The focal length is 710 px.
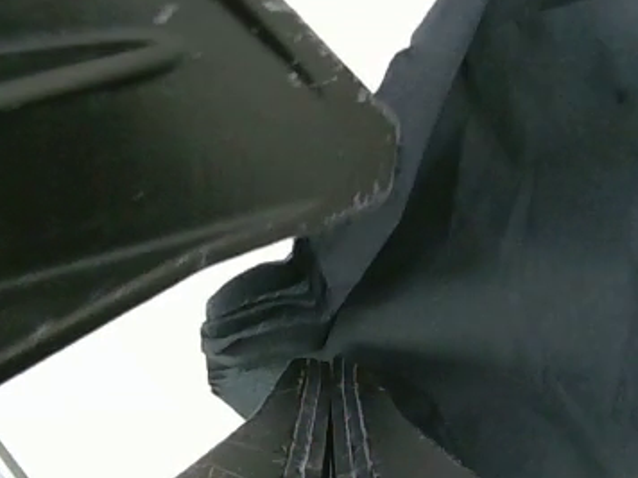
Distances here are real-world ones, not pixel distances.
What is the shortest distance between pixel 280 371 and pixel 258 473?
0.071m

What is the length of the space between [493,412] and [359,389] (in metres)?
0.034

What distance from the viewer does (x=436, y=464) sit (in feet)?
0.280

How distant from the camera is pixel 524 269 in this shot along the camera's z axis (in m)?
0.135

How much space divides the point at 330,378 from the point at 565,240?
0.170ft

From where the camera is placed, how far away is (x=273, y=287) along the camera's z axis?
155mm

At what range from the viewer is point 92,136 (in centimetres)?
6.2

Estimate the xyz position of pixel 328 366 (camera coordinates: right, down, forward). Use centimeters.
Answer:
(0.2, 2.5, 13.8)

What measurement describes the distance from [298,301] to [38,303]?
0.297 ft

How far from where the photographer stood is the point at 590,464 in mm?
126

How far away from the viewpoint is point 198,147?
70 millimetres

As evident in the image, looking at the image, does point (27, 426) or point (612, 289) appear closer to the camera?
point (612, 289)

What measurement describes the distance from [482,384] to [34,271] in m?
0.095

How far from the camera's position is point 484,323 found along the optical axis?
0.443 feet

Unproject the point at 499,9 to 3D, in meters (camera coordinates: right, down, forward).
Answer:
(0.036, -0.046, 0.144)

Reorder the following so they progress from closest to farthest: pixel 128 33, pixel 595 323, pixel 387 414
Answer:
pixel 128 33, pixel 387 414, pixel 595 323

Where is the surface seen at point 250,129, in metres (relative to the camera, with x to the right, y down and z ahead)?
(-0.007, -0.011, 0.073)

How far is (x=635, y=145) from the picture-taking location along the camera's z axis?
0.130 metres

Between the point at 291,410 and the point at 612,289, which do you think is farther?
the point at 612,289

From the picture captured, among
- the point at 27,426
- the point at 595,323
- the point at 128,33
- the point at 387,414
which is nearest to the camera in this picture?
the point at 128,33

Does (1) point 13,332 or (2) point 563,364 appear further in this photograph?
(2) point 563,364

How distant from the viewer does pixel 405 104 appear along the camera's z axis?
0.506 feet

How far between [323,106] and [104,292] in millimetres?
30
